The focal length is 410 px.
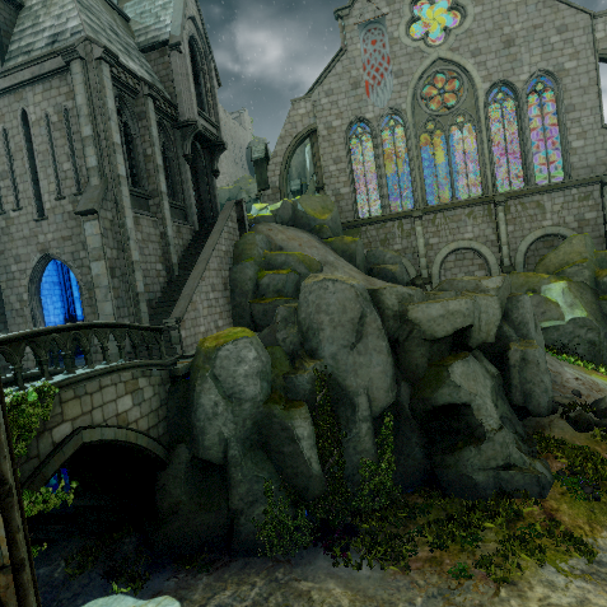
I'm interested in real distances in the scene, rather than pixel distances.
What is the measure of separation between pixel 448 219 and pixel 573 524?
1967 cm

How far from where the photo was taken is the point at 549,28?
2626 centimetres

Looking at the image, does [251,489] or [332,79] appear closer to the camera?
[251,489]

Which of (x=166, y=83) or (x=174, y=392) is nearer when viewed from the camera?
(x=174, y=392)

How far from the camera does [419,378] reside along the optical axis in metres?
15.1

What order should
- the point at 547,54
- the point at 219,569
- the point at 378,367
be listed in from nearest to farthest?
the point at 219,569, the point at 378,367, the point at 547,54

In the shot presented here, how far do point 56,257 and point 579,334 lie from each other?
1009 inches

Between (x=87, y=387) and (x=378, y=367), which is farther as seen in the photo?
(x=378, y=367)

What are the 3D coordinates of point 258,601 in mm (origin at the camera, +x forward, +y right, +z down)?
(10584, -1211, 7928)

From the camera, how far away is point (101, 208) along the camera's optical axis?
49.5 ft

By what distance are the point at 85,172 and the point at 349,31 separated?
21688 mm

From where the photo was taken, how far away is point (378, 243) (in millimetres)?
28860

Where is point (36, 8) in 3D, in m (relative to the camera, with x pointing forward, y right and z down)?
(17.33, -11.85, -13.03)

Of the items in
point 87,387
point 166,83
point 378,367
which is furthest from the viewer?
point 166,83

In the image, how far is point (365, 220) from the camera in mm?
28659

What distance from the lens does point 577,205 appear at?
2637 cm

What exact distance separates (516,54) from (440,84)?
18.2 meters

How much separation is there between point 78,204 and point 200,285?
18.5ft

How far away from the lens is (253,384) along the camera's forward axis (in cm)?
1297

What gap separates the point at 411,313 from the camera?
14772 millimetres

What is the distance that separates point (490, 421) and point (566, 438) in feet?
13.0

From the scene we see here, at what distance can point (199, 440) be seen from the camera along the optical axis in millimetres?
12215

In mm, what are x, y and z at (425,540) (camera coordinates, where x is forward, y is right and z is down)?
(12542, 3649, 7194)
